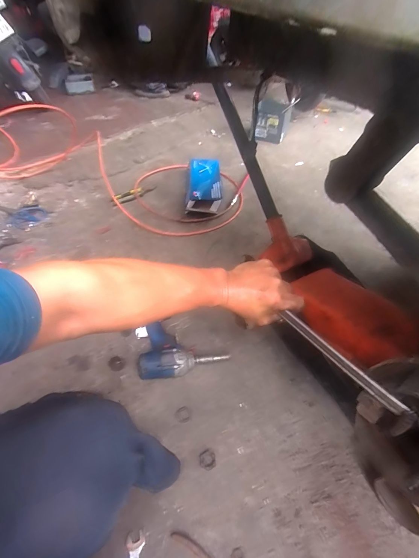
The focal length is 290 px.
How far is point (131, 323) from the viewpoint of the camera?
303 millimetres

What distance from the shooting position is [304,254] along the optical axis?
0.70 metres

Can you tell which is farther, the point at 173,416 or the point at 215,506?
the point at 173,416

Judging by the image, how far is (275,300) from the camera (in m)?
0.36

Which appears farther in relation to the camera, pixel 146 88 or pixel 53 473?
pixel 146 88

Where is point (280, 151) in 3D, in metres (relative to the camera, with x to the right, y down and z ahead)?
(0.375, -0.672, 1.509)

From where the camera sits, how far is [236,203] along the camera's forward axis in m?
1.12

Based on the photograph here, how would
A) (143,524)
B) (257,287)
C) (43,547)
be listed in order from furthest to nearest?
(143,524) → (257,287) → (43,547)

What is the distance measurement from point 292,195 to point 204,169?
38.2 cm

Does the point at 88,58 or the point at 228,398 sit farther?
the point at 228,398

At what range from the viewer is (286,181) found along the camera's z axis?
1259 millimetres

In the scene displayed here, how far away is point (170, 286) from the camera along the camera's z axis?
0.32 metres

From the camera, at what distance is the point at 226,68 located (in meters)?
0.61

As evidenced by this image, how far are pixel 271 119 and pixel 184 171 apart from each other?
0.57 metres

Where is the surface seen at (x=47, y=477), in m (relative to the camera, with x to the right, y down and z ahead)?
(-0.100, 0.123, 0.178)

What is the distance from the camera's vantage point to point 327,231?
3.510 ft

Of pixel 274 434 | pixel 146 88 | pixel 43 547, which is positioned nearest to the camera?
pixel 43 547

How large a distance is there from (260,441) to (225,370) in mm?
161

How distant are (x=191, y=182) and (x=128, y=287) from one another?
0.94m

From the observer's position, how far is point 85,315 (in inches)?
10.41

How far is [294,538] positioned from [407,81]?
649 mm

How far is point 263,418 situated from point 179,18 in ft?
2.31

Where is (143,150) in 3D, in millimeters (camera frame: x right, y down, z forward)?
(-320, -626, 1397)
